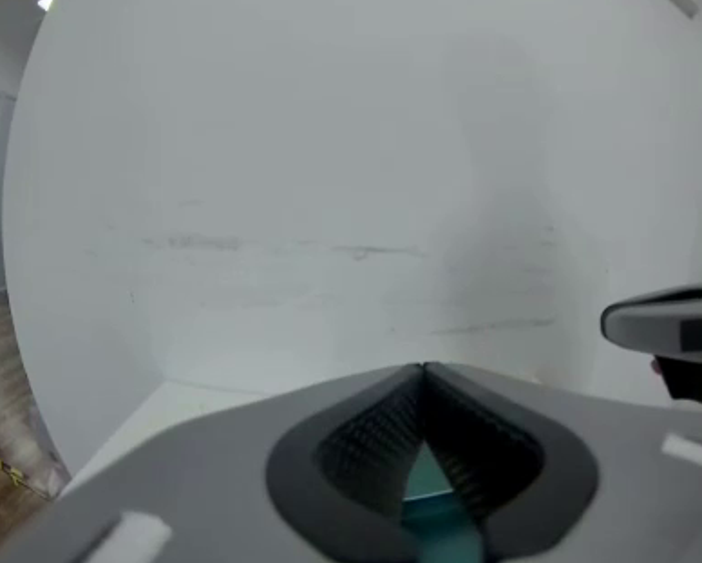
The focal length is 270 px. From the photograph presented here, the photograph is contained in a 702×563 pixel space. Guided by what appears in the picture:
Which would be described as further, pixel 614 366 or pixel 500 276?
pixel 614 366

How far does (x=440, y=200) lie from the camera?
0.439 metres

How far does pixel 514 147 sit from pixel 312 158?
1.236 ft

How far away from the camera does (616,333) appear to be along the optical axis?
12.8 cm

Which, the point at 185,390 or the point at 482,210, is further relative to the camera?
the point at 185,390

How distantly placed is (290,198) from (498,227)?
1.237 ft

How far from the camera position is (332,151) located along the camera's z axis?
422mm

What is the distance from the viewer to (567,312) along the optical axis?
1.607 ft

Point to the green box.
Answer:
(442, 525)

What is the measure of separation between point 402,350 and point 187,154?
1.699ft

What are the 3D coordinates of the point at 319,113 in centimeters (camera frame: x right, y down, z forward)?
(-6.3, -27.6, 40.7)

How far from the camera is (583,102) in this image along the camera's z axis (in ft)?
1.238

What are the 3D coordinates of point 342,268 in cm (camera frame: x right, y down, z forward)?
(-1.4, -2.1, 46.8)

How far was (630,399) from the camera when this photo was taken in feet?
1.839

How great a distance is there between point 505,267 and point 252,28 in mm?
658

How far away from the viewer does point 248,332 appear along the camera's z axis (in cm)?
49.7

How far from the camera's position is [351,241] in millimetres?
458
